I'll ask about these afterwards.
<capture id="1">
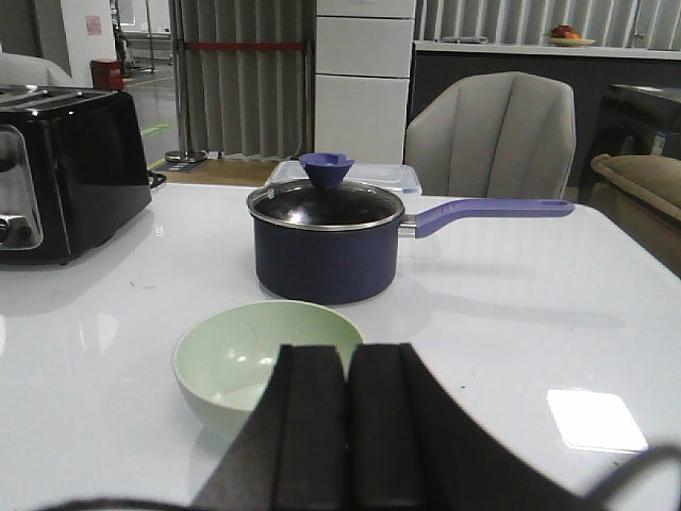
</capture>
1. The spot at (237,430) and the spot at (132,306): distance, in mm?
about 252 millimeters
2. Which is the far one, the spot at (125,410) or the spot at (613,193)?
the spot at (613,193)
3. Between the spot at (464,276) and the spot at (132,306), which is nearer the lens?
the spot at (132,306)
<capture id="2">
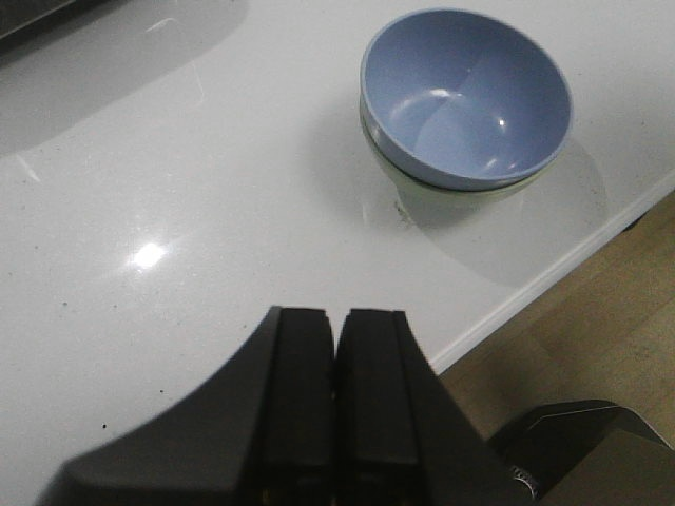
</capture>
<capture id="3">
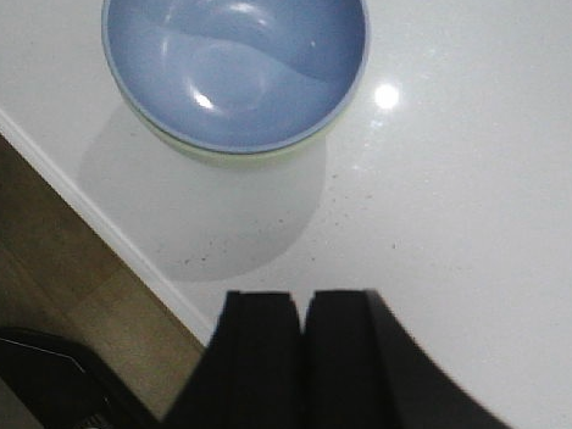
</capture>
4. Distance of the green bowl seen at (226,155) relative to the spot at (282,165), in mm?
about 71 millimeters
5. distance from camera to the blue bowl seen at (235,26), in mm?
about 355 millimeters
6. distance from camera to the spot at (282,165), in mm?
about 355 millimeters
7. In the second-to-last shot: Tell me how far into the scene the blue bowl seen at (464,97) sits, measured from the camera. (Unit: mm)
about 375 millimeters
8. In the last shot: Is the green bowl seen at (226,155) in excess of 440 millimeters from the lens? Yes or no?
no
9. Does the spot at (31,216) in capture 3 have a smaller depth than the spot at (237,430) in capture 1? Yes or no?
no
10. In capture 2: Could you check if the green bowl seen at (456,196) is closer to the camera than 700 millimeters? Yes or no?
yes
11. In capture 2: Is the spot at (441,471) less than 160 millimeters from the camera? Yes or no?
yes
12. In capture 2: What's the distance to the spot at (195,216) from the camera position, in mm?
about 371 millimeters
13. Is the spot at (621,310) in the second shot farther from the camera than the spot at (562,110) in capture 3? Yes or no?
yes
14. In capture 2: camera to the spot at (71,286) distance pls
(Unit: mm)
about 353 millimeters
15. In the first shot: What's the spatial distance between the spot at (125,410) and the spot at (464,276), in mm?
about 392 millimeters
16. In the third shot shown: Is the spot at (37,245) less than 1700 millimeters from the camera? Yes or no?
yes
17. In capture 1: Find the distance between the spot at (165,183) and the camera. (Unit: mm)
about 929 millimeters
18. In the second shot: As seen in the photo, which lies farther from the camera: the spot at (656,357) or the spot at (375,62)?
the spot at (656,357)
